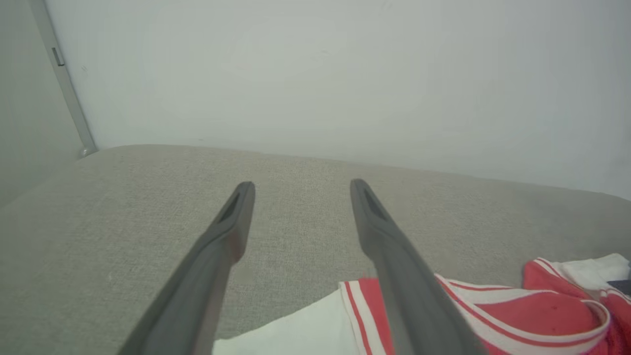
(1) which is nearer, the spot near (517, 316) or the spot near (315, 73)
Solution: spot near (517, 316)
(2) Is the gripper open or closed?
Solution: The gripper is open.
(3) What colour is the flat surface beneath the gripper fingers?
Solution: Grey
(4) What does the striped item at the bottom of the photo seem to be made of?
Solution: Fabric
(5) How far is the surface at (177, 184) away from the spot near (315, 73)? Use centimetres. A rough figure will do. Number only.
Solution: 34
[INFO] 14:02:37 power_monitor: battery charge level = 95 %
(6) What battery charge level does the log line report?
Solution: 95 %
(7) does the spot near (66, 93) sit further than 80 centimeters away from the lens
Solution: no
